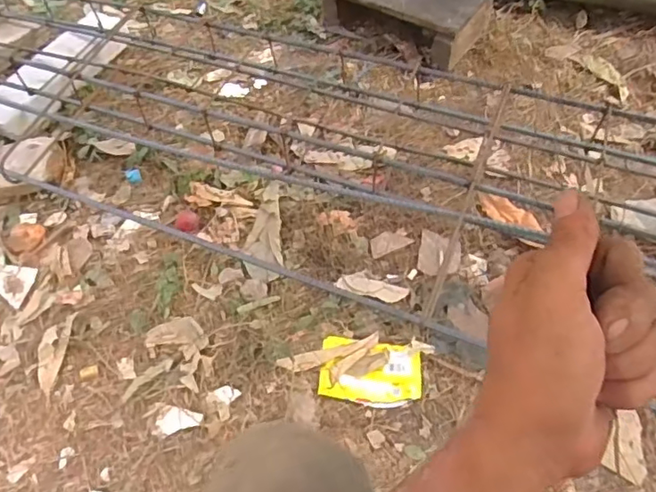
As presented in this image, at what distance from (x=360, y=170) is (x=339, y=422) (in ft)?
1.59

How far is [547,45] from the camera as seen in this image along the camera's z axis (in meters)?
1.22

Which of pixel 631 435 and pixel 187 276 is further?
pixel 187 276

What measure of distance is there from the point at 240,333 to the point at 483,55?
0.81m

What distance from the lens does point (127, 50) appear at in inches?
47.68

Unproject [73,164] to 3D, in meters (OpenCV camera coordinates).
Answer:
(-0.519, -0.167, 1.118)

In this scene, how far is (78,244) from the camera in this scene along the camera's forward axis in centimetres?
100.4

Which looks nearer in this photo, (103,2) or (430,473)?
(430,473)

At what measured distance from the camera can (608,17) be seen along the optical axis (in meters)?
1.27

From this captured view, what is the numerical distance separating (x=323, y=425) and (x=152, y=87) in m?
0.86

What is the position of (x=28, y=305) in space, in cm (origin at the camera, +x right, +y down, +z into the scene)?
(-50.3, 9.8, 93.2)

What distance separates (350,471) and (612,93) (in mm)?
1058

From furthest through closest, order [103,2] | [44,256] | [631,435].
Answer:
[103,2] > [44,256] > [631,435]

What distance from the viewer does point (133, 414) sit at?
0.82m

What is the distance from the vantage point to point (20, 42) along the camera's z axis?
1.25 meters

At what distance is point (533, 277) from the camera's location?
0.878ft

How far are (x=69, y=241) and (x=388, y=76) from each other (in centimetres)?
72.8

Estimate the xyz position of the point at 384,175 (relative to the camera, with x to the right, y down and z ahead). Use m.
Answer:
(0.106, -0.135, 1.060)

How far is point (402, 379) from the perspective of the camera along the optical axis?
83.6cm

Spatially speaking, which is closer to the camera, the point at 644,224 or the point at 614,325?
the point at 614,325

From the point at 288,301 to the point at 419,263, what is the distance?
0.23m

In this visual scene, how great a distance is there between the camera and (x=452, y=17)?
1146 mm

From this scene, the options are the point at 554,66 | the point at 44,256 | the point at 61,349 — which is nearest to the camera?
the point at 61,349
